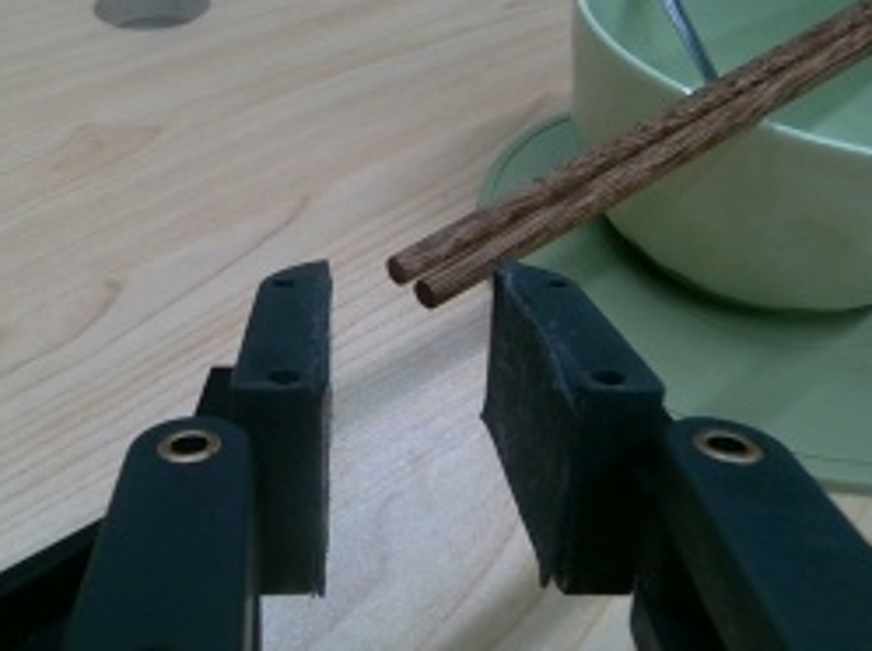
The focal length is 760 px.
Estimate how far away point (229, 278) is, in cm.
21.2
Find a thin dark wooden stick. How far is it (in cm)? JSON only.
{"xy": [502, 229], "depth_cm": 9.6}
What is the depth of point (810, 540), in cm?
5.7
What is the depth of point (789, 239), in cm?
16.2
